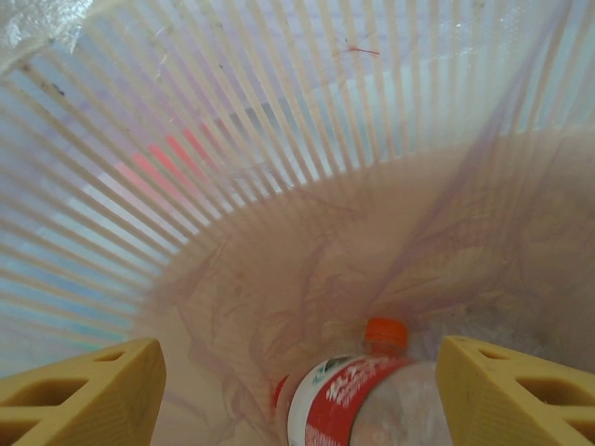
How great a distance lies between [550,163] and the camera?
13.0 centimetres

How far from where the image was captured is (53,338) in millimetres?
116

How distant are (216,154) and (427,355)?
0.777ft

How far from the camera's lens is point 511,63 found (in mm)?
102

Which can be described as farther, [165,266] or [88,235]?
[165,266]

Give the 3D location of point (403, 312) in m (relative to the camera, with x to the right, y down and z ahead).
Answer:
(0.077, 0.066, 0.266)

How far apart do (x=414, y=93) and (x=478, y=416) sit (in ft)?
0.289

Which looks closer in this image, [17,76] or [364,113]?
[17,76]

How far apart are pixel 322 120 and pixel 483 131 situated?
0.181ft

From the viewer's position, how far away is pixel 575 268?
0.173 metres

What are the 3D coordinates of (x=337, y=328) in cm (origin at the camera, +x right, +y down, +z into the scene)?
(2.9, 7.8, 27.0)

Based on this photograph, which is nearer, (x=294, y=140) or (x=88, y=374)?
(x=88, y=374)

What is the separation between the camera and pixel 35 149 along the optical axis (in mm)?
93

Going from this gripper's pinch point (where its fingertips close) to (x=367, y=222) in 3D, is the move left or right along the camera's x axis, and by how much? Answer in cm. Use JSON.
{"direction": "right", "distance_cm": 3.1}

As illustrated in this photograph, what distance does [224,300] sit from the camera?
0.593 ft

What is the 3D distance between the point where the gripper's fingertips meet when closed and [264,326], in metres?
0.130

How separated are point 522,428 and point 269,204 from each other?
0.360 feet

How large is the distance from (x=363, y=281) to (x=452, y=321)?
0.104m

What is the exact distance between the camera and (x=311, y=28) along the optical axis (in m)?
0.094

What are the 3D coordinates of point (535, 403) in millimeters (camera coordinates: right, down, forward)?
(40, 31, 61)

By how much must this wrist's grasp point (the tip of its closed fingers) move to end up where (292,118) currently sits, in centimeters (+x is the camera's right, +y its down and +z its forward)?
(-0.3, -6.7, 2.3)

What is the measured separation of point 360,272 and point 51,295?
0.482 feet

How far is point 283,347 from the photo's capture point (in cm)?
24.0

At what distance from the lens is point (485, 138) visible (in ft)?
0.412

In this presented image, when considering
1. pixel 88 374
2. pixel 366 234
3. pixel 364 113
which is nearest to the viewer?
pixel 88 374

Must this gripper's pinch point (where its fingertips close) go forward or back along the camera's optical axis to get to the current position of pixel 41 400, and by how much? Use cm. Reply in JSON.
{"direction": "back", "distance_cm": 2.2}

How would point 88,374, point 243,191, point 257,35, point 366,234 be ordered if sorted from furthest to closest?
point 366,234, point 243,191, point 257,35, point 88,374
